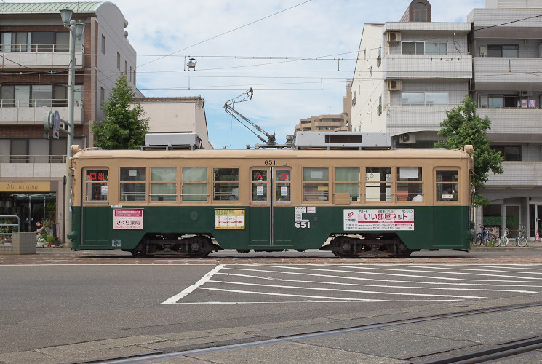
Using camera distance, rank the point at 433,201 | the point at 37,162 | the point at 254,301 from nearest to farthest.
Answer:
the point at 254,301
the point at 433,201
the point at 37,162

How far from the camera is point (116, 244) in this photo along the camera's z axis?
1636cm

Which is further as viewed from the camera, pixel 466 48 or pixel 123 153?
pixel 466 48

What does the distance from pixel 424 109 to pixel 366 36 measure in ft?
31.4

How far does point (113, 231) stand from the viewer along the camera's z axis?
16359 millimetres

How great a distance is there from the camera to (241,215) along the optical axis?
16203 millimetres

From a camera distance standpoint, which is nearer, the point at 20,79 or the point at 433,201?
the point at 433,201

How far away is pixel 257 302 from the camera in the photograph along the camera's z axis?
8.90 meters

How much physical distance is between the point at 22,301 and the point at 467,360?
6.61m

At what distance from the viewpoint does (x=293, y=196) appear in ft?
53.5

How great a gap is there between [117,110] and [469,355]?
24.9 metres

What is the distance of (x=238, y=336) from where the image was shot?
6.30 metres

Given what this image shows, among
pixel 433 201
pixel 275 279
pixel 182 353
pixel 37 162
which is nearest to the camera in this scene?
pixel 182 353

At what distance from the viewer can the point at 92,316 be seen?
7.72 metres

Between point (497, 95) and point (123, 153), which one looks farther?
point (497, 95)

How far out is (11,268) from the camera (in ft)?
44.5

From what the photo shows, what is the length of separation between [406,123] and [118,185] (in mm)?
21538

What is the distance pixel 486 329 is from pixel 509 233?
2921cm

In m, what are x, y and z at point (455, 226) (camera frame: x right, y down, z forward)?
(5.08, 1.23, 16.39)

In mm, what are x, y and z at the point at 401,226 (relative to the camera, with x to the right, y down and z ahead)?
(3545, 1218, 16219)

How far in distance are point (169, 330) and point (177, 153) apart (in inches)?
402

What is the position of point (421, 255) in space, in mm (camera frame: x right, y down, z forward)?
(4649, 2279, 18391)

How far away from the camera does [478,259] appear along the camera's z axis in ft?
52.9
